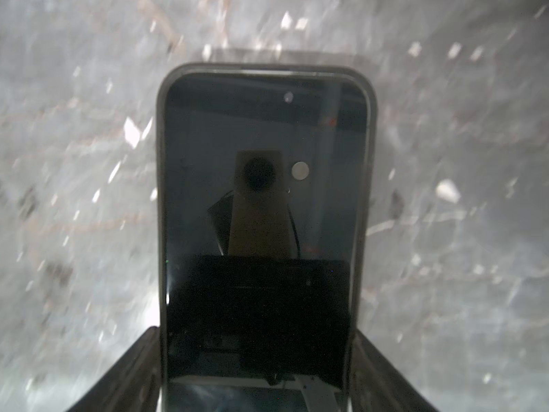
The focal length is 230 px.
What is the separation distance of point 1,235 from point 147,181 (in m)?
0.073

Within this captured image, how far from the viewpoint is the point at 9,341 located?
0.099 m

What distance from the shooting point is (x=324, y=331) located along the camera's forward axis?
8.8 cm

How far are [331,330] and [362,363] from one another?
0.013 meters

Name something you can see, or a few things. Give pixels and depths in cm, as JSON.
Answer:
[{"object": "dark phone case", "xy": [160, 178], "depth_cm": 8.1}]

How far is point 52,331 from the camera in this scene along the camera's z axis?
0.098m

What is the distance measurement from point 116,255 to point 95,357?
0.156 feet

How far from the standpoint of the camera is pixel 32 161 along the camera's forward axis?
9.0 centimetres

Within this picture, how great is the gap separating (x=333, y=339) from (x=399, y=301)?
0.103 ft

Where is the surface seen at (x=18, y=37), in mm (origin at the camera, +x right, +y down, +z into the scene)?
(-103, -64, 84)

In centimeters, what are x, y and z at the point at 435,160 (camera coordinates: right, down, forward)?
(5.9, -1.6, 9.1)

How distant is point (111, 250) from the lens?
0.094 meters

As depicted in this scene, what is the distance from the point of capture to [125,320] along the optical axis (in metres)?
0.098

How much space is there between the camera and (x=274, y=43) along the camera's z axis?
0.086 metres

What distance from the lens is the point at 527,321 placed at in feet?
0.323
